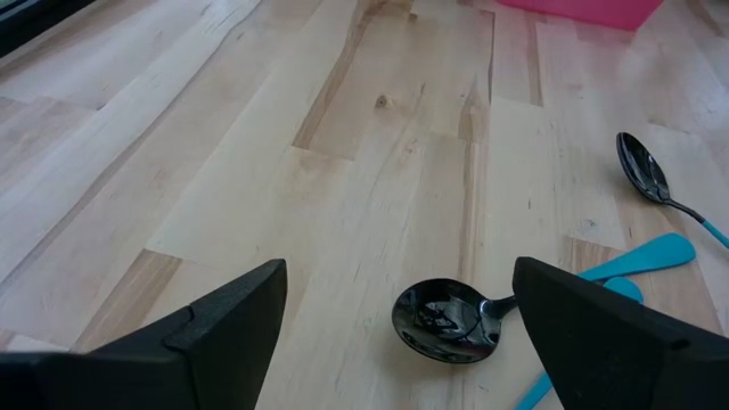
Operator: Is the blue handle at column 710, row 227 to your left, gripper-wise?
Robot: Nope
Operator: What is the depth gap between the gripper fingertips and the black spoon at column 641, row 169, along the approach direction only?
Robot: Moving straight along its axis, the tool tip reaches the level of the black spoon at column 641, row 169 after 5.6 inches.
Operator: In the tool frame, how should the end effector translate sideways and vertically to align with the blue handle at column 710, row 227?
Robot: The alignment correction needed for the blue handle at column 710, row 227 in gripper coordinates is 8.0 inches to the right and 1.3 inches down.
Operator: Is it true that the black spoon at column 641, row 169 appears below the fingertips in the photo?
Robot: Nope.
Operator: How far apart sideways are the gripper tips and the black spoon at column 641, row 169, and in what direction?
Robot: Centering the tool tip on the black spoon at column 641, row 169 calls for a sideways translation of 6.8 inches to the right.
